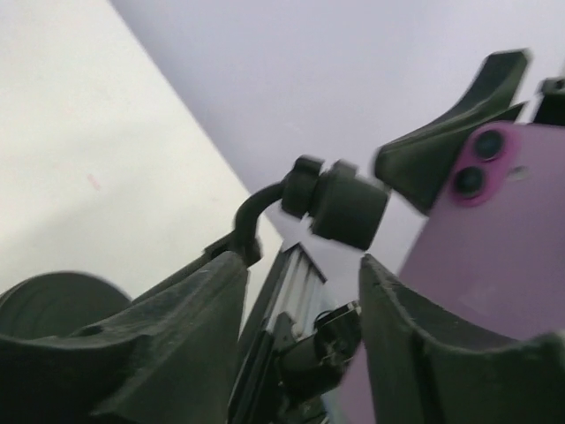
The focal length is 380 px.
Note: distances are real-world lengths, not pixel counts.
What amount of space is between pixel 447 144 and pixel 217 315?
0.400ft

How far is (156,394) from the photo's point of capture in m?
0.069

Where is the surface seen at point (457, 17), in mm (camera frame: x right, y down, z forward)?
(268, -298, 566)

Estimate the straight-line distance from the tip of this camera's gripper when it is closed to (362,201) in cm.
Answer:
3.3

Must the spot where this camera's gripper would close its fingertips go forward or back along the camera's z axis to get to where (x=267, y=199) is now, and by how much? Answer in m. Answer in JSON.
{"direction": "forward", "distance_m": 0.037}

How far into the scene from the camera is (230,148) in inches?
27.19

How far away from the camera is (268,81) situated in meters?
0.645

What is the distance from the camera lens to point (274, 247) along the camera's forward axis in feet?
2.078

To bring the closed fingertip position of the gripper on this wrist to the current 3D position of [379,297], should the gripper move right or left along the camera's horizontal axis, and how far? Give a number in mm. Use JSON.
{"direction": "right", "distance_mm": 18}

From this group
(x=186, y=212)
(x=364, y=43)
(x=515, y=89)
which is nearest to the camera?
(x=515, y=89)

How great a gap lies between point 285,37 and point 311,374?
0.503 metres

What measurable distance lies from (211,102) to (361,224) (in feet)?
1.893

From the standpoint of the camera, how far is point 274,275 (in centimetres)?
57.6

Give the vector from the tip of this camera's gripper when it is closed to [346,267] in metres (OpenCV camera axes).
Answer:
(0.116, 0.087, 0.576)

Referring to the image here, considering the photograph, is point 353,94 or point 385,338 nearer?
point 385,338

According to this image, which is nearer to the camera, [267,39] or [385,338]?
[385,338]

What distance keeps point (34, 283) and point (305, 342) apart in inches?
10.32

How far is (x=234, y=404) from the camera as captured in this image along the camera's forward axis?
35.3cm

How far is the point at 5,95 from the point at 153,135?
0.180m

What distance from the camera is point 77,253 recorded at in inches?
12.10

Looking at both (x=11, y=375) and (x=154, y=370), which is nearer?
(x=11, y=375)

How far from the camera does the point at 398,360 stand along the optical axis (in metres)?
0.069

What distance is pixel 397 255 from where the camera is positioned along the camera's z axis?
691 mm

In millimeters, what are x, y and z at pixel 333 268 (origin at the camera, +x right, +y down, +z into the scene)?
(98, 108, 730)

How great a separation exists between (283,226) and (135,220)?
352 millimetres

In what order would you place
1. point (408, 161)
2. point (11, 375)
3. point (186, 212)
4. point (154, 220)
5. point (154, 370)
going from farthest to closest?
point (186, 212) → point (154, 220) → point (408, 161) → point (154, 370) → point (11, 375)

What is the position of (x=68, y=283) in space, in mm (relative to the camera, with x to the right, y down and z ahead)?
(-146, 49, 272)
